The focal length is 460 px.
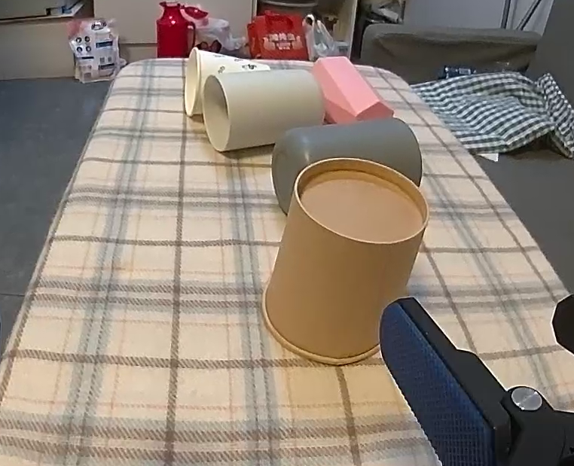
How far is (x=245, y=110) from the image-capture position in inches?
15.39

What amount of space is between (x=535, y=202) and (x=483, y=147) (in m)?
0.180

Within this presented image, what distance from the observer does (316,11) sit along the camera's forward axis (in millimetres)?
2081

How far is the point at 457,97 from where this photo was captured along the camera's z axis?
1036mm

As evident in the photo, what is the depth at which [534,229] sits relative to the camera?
29.40 inches

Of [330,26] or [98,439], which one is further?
[330,26]

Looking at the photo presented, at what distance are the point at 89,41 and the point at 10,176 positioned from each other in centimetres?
78.1

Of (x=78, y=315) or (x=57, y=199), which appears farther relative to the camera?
(x=57, y=199)

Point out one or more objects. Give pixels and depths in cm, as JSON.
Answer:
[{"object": "white cup", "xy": [258, 107], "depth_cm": 39.7}, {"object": "plaid tablecloth", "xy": [161, 331], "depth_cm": 26.5}, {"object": "pink faceted cup", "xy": [349, 98], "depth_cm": 44.4}, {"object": "grey cup", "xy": [349, 145], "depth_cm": 33.3}, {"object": "tan paper cup", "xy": [344, 259], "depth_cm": 22.4}]

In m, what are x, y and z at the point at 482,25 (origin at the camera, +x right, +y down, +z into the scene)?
(0.792, -0.749, 1.548)

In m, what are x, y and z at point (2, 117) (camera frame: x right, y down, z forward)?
(-1.049, -0.416, 1.449)

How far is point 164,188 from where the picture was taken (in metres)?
0.372

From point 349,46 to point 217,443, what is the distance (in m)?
2.149

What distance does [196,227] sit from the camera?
341mm

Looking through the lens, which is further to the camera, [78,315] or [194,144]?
[194,144]

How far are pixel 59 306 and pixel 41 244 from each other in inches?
34.30

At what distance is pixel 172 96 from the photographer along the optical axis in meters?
0.512

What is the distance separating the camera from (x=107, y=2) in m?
1.690
